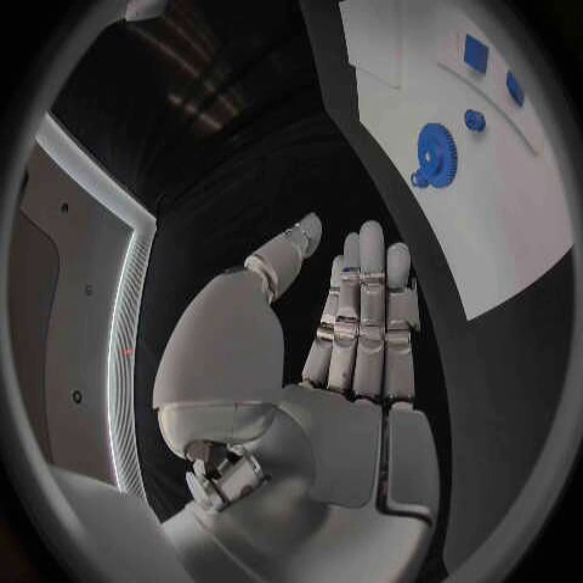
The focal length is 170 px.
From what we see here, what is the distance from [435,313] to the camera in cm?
23.8

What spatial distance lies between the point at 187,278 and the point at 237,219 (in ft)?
1.520

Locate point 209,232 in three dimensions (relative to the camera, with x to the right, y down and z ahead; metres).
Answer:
(-0.558, -0.315, 0.991)

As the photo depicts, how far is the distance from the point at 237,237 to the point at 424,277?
88.0cm

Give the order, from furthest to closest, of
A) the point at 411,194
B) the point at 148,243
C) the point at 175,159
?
the point at 148,243 → the point at 175,159 → the point at 411,194

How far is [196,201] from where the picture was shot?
3.788ft

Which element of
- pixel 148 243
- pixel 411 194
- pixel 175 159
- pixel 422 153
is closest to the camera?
pixel 422 153

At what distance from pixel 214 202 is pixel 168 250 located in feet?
1.800

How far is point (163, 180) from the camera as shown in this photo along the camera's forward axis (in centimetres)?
99.0

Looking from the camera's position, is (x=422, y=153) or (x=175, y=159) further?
(x=175, y=159)

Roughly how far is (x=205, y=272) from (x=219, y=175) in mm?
691

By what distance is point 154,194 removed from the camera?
3.482 ft

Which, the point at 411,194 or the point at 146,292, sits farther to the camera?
the point at 146,292

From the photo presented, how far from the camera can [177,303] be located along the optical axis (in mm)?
951

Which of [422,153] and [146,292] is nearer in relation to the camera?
[422,153]

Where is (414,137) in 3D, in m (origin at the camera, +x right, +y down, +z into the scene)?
(0.166, -0.168, 0.150)

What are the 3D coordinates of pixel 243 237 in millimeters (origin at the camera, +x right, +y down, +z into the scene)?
(-276, -241, 873)

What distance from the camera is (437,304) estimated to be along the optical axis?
0.225 m

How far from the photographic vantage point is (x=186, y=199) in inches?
47.98

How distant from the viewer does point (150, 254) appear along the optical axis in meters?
1.286

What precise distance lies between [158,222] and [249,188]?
122.9cm

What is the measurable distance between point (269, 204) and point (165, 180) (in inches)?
39.18

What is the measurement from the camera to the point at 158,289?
3.555 ft
